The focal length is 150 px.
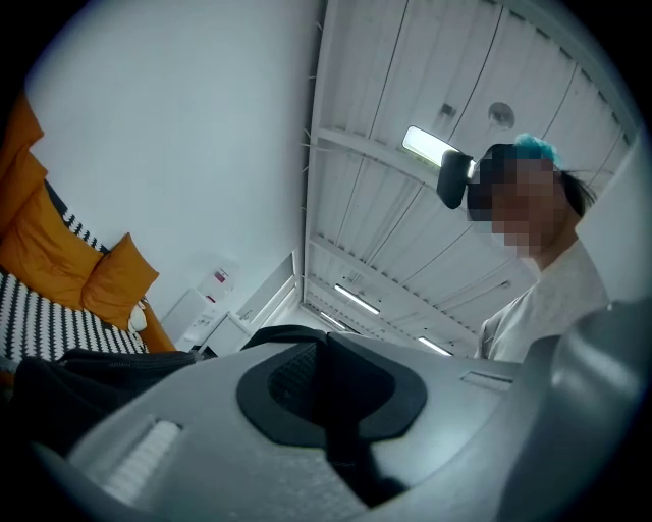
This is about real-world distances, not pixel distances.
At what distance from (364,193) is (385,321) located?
12.541 feet

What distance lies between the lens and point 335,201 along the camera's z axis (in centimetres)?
232.3

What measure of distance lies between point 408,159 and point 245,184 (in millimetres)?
1661

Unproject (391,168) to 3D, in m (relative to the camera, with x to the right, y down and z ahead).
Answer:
(0.755, -1.051, 1.542)

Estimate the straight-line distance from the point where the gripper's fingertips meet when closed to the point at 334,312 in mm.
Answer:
5457

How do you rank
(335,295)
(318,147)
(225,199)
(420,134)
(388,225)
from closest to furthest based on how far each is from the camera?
(420,134), (225,199), (318,147), (388,225), (335,295)

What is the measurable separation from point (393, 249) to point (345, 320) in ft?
12.263

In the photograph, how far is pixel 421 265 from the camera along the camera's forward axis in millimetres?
2255

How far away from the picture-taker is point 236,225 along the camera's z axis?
1.577 metres

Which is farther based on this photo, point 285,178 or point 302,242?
point 302,242

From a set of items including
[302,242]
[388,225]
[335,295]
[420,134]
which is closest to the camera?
[420,134]

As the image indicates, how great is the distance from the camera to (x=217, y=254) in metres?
1.511

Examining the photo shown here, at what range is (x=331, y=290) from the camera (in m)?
4.558

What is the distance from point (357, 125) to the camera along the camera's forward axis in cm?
137.5

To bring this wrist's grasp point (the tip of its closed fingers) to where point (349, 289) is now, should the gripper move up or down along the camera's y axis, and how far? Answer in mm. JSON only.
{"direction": "down", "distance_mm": 737}

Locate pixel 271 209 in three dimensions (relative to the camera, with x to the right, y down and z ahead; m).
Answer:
(-0.741, -0.681, 1.958)

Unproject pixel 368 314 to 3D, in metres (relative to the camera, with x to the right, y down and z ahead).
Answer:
(1.271, 1.662, 4.409)

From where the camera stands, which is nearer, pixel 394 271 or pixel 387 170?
pixel 387 170

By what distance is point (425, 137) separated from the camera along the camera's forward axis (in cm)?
88.6

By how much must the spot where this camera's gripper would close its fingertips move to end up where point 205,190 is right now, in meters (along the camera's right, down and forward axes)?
(-1.021, -0.637, 0.916)

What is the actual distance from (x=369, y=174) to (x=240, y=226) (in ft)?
5.521

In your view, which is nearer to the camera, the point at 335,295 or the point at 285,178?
the point at 285,178

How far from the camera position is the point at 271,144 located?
4.340ft

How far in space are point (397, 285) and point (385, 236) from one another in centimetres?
118.3

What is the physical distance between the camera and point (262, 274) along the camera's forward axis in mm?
2657

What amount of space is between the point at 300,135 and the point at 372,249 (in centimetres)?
205.3

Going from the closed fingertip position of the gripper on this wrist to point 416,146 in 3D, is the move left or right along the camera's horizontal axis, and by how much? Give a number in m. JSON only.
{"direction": "right", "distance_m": 0.724}
